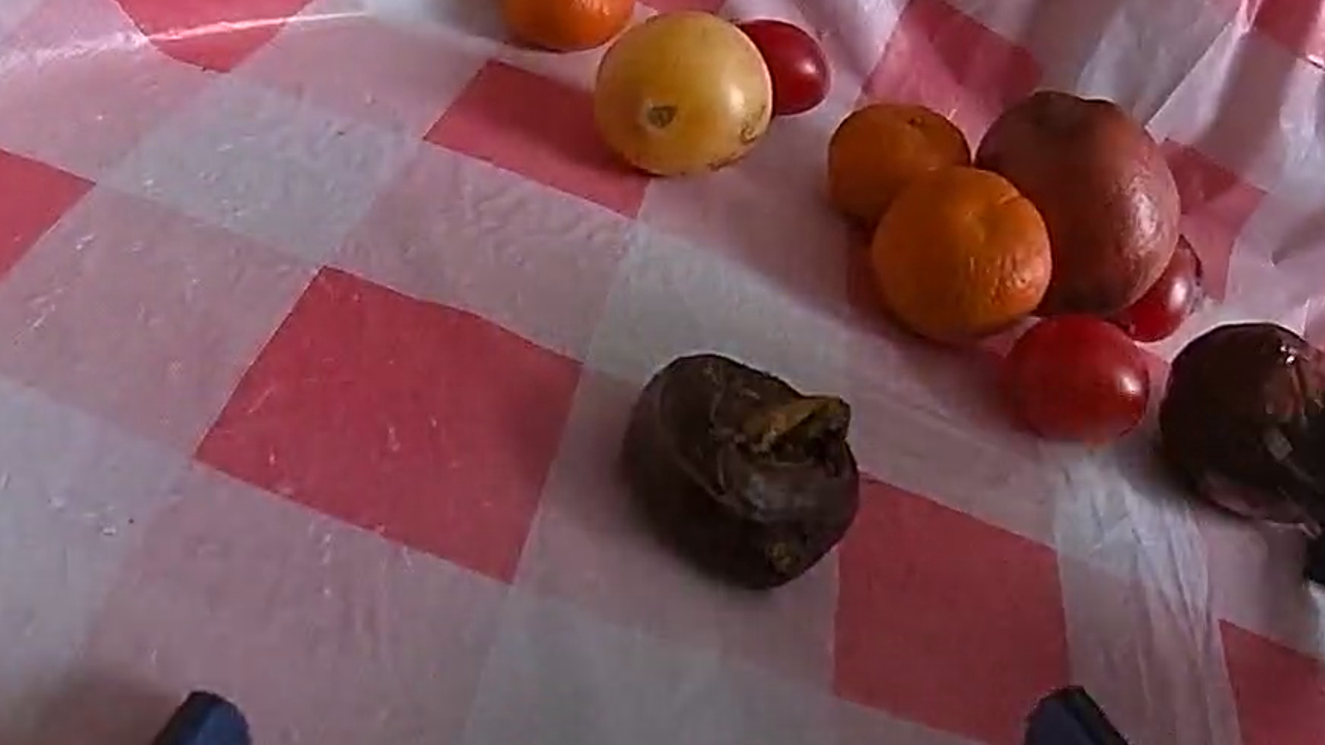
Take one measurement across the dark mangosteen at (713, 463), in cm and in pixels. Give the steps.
Physical size ≈ 4.3 cm
Endpoints: (626, 431), (856, 516)
Apparent size = √((856 − 626)² + (516 − 431)²) = 245 px
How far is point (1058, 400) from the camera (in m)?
0.212
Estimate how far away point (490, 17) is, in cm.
26.8
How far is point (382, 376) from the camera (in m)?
0.164
